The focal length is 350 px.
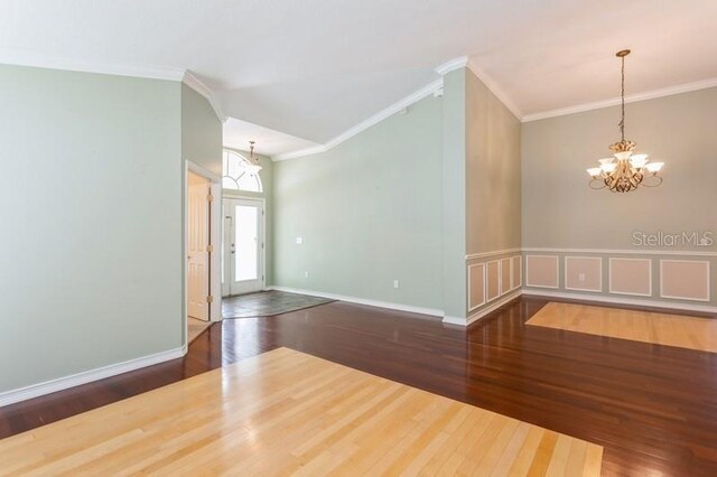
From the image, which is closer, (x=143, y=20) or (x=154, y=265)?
(x=143, y=20)

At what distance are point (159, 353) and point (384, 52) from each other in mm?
3920

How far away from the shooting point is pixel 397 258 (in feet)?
19.3

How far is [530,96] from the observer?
18.9 ft

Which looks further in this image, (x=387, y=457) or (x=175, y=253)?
(x=175, y=253)

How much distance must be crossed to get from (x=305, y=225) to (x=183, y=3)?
509cm

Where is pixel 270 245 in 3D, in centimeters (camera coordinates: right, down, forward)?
(-202, 17, 805)

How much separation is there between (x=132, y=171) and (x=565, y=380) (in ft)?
14.1

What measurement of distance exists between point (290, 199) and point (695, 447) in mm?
6996

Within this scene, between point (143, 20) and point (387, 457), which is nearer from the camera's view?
point (387, 457)

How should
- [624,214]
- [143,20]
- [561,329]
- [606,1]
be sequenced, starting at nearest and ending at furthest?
[143,20], [606,1], [561,329], [624,214]

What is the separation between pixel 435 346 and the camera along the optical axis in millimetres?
3879

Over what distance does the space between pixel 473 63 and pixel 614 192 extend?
138 inches

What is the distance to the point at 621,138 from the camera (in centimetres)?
589

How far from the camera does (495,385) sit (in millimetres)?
2875

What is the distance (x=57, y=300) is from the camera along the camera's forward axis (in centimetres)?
289

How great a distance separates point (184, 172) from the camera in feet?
12.0

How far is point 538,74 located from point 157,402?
5856 millimetres

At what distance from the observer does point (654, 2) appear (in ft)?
10.9

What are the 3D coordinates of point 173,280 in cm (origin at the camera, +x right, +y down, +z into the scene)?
(-189, 43, 357)

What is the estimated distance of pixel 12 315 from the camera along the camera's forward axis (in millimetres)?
2693

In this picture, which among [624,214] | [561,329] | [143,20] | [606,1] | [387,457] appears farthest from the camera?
[624,214]

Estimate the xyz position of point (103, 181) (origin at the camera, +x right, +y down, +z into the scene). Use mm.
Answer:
(-2263, -502, 3105)
